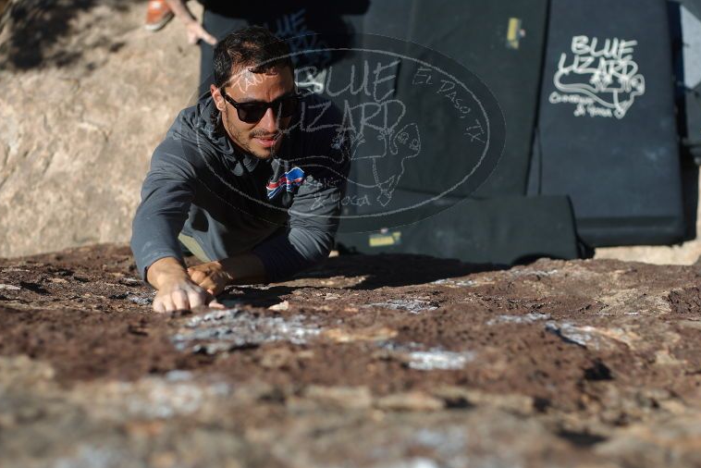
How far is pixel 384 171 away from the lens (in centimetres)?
468

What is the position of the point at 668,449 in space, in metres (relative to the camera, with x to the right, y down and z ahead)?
(0.52, 0.36, 1.40)

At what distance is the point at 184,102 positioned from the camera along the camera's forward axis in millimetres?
5142

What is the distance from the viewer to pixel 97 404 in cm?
148

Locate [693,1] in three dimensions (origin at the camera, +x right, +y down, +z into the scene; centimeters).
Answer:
(215, -146, 534)

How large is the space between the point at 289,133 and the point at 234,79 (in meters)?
0.29

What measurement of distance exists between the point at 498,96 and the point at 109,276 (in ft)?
8.64

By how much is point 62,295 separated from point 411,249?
8.51 ft

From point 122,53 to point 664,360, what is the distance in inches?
164

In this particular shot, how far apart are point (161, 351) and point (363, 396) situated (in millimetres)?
478

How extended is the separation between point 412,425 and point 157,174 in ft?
5.14

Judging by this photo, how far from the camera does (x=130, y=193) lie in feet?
16.7

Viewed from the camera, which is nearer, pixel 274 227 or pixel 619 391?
pixel 619 391

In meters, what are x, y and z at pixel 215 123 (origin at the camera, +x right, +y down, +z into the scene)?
(-0.45, -0.37, 2.86)

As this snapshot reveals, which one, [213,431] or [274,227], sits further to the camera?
[274,227]

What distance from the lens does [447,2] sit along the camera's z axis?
5008 mm

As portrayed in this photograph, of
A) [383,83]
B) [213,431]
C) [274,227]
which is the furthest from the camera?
[383,83]

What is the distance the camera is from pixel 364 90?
4651 millimetres

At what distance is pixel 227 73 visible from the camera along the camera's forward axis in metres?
2.70

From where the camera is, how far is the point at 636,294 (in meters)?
3.04

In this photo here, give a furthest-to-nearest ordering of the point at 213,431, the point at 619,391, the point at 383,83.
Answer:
the point at 383,83 > the point at 619,391 > the point at 213,431

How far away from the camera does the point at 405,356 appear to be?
6.10 feet

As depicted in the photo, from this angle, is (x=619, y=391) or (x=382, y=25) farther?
(x=382, y=25)
